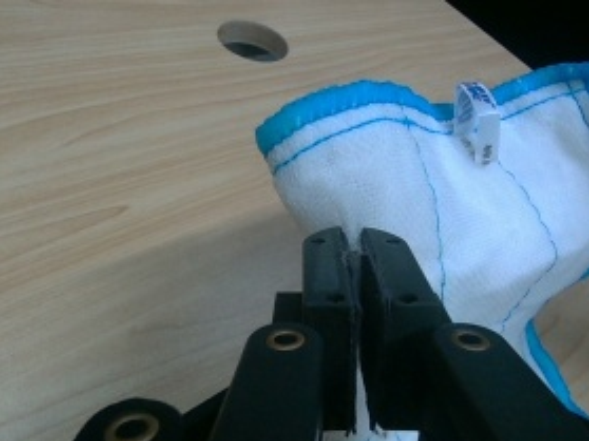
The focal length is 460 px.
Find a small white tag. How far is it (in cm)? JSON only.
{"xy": [478, 117], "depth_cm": 12.5}
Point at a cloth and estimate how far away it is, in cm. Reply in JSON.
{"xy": [511, 226], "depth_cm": 13.3}
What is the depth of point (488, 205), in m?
0.127
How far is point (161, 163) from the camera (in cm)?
23.0
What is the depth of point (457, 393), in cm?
6.1
